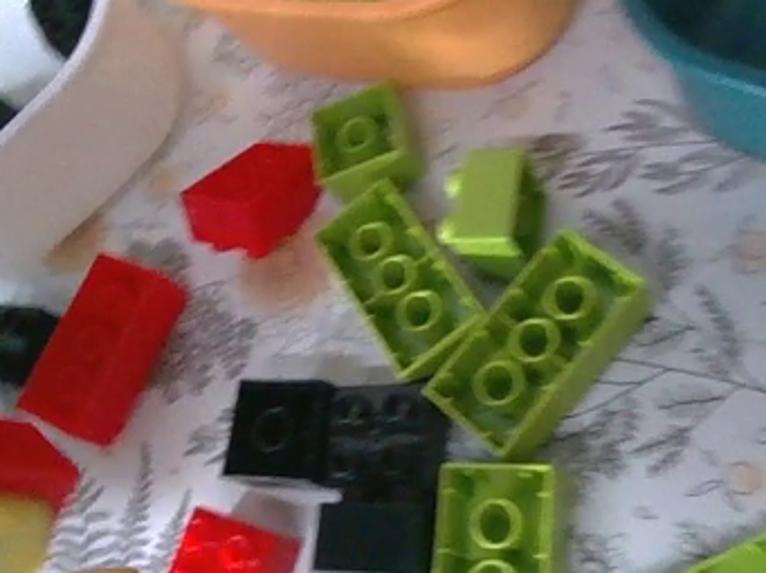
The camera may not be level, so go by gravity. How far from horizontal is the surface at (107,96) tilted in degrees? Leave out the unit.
78
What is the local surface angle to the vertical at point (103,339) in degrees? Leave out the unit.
88
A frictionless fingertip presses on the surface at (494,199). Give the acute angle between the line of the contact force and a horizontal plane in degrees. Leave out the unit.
89
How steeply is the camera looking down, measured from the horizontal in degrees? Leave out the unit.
56
